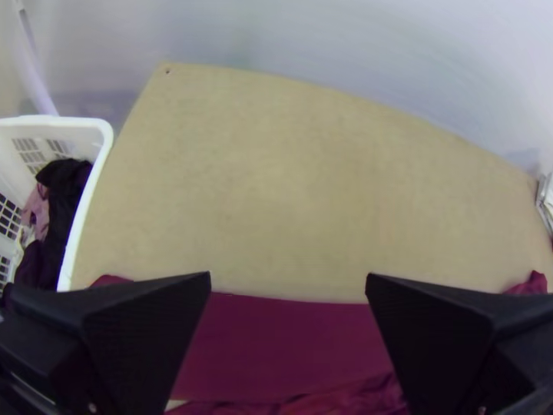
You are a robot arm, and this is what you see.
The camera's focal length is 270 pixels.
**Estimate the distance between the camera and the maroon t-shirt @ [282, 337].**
Approximately 23.9 centimeters.

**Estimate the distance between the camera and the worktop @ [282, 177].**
Approximately 32.1 centimeters.

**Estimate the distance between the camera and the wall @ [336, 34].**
Approximately 37.8 centimeters.

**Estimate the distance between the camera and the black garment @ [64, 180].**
Approximately 35.6 centimeters.

